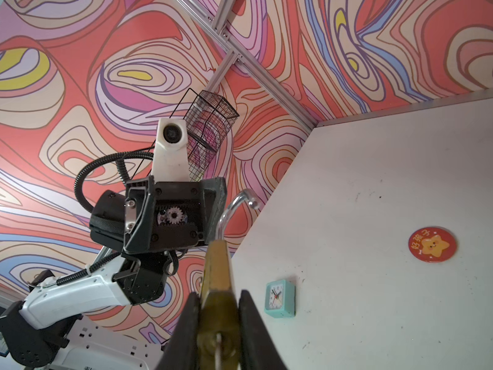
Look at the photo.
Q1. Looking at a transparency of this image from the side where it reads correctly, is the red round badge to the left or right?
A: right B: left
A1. A

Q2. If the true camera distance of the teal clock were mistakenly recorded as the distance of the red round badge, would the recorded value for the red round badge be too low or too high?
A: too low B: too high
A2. B

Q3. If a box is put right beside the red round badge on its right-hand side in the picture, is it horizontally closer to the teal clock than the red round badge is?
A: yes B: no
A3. B

